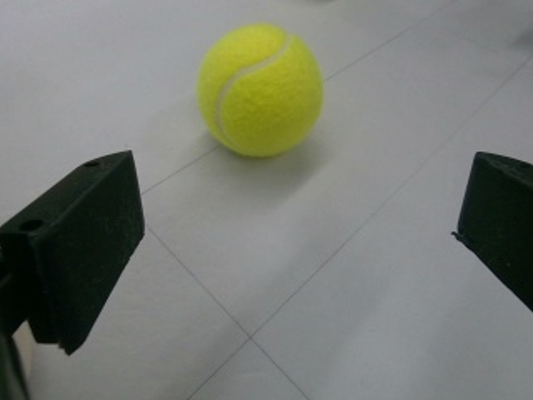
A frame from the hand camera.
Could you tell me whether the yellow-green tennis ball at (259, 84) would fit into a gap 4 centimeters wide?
no
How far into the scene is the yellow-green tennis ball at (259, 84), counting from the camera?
Roughly 16.2 centimeters from the viewpoint.
